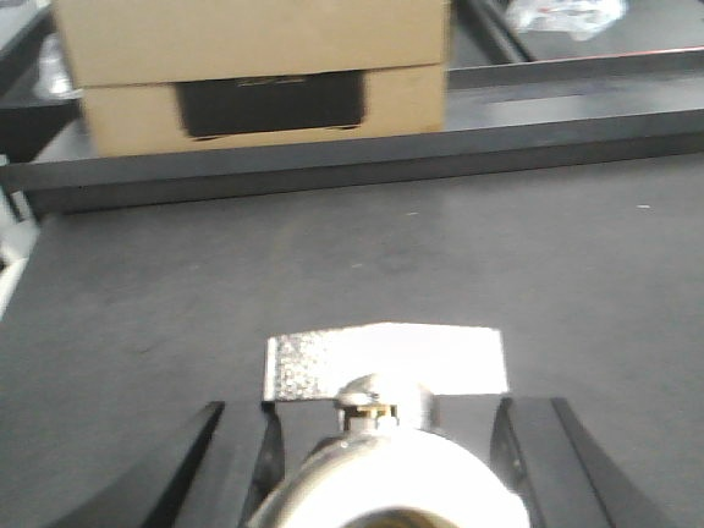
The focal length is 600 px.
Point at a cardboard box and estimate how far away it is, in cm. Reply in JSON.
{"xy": [175, 73], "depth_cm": 71.6}
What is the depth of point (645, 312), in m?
0.691
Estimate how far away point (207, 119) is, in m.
0.754
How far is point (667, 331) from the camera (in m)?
0.665
